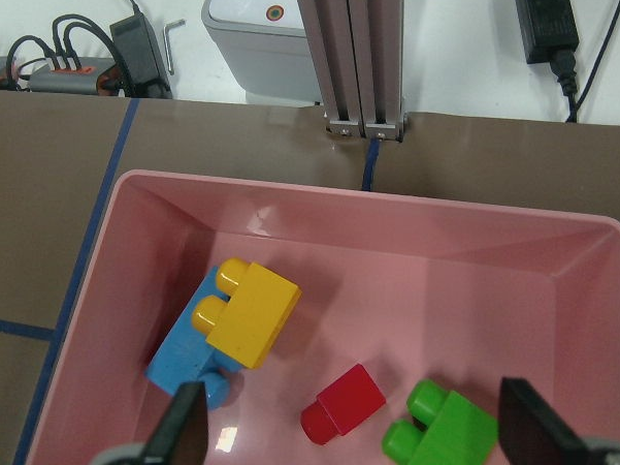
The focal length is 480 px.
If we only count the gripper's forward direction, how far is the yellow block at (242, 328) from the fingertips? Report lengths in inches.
6.2 inches or so.
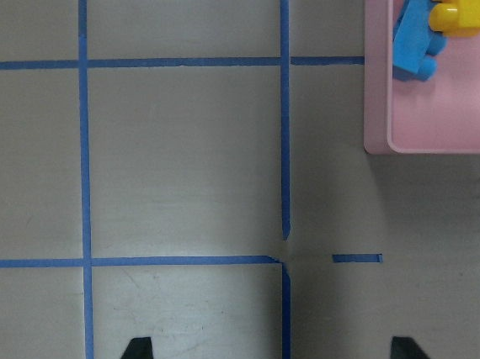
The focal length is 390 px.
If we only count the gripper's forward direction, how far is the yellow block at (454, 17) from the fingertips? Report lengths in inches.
10.6 inches or so.
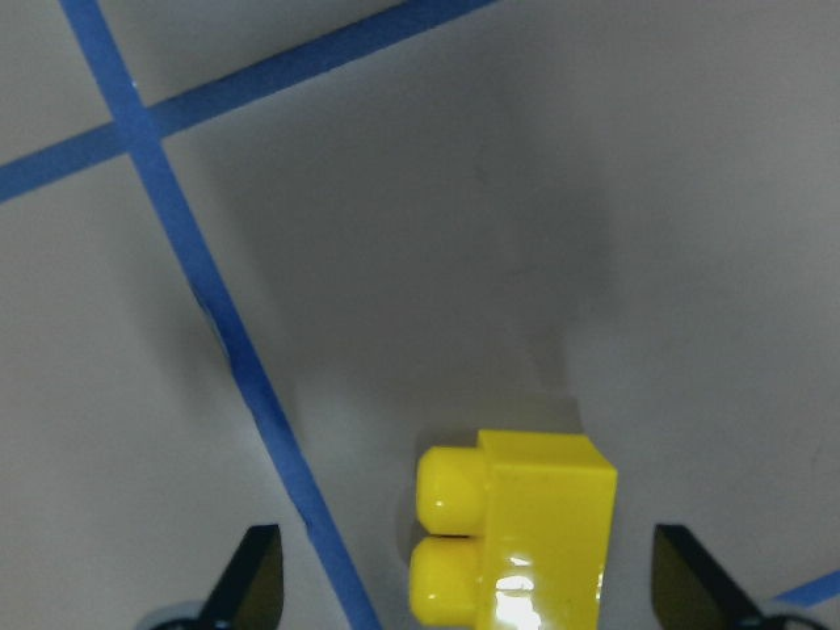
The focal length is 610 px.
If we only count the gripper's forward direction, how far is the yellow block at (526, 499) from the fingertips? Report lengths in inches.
0.4 inches or so.
